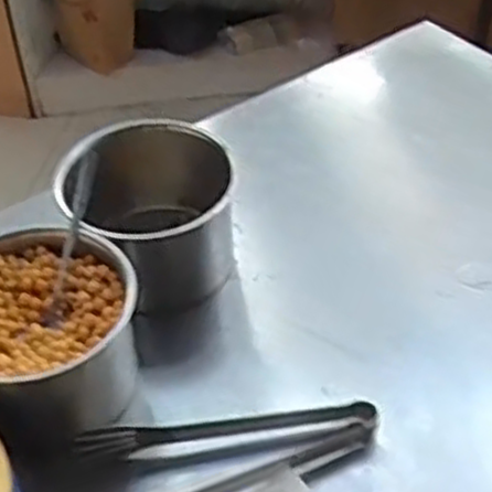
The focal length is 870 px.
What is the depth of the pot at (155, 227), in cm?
78.8
